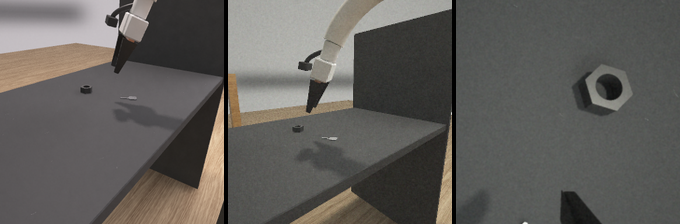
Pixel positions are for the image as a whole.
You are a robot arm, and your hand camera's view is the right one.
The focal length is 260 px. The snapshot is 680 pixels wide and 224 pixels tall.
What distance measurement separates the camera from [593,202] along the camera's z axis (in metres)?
0.240

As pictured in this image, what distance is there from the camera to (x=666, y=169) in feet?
0.871

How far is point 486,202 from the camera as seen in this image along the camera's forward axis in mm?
215

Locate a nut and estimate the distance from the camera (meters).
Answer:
[616, 86], 0.258 meters

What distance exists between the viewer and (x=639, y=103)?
0.273 meters

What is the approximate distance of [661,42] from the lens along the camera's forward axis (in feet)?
0.964

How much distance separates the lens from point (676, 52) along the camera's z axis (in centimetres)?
29.6
